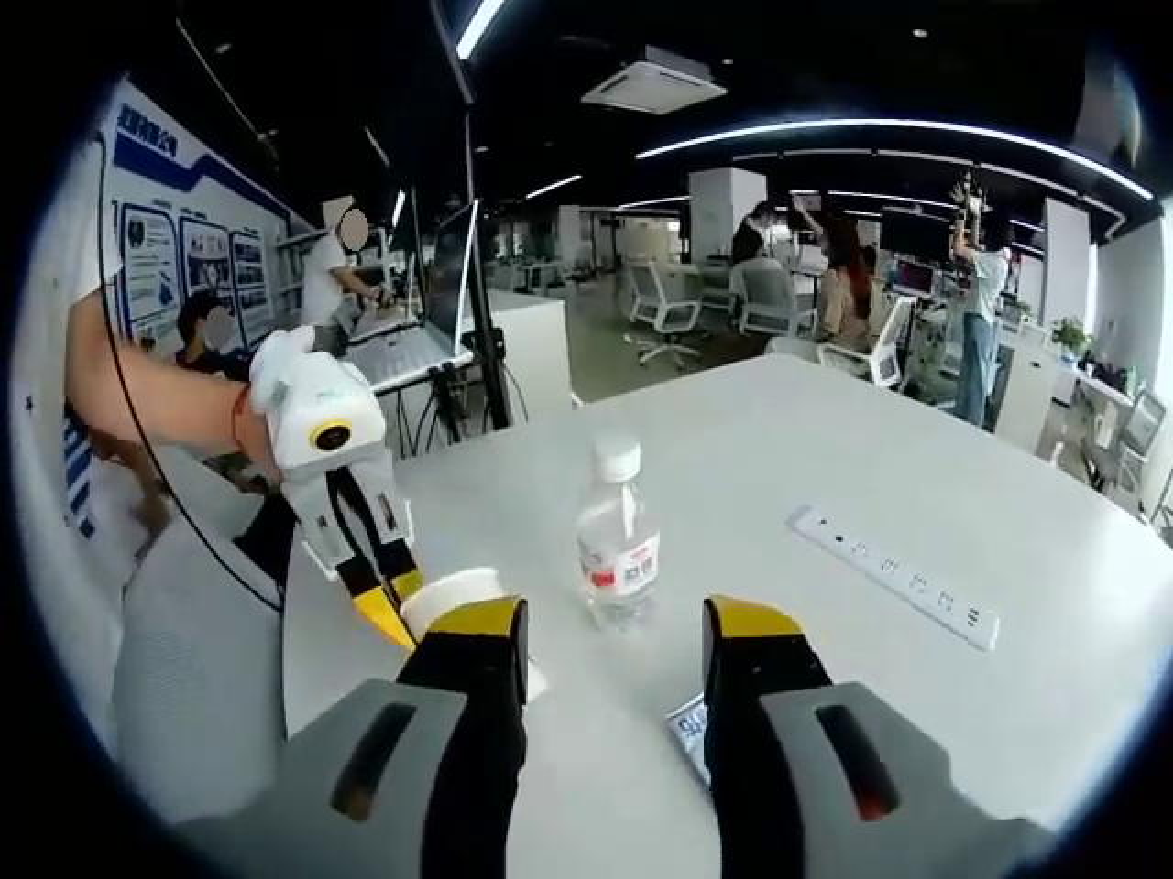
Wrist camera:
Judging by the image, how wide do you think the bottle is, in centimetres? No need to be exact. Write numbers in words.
six centimetres
